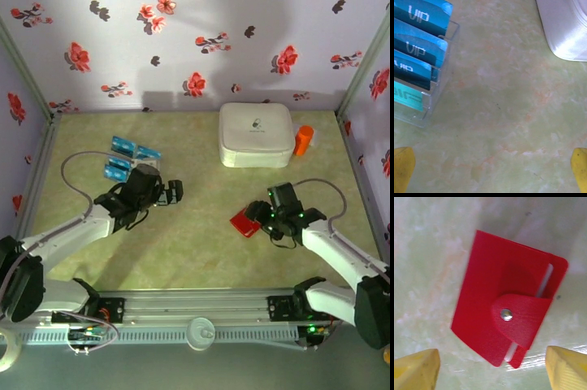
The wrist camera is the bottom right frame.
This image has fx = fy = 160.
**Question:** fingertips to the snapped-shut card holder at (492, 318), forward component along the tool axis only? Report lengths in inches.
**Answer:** approx. 1.8 inches

